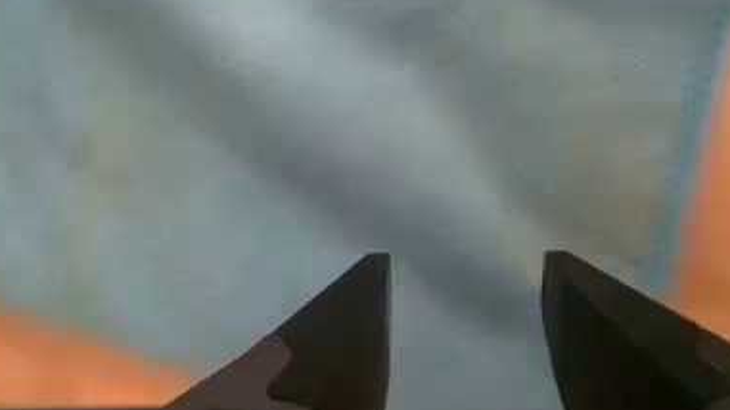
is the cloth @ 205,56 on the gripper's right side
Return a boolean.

False

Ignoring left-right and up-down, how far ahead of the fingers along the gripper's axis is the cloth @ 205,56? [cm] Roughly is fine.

4 cm

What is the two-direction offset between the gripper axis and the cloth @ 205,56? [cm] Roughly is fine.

Left 6 cm, then up 3 cm

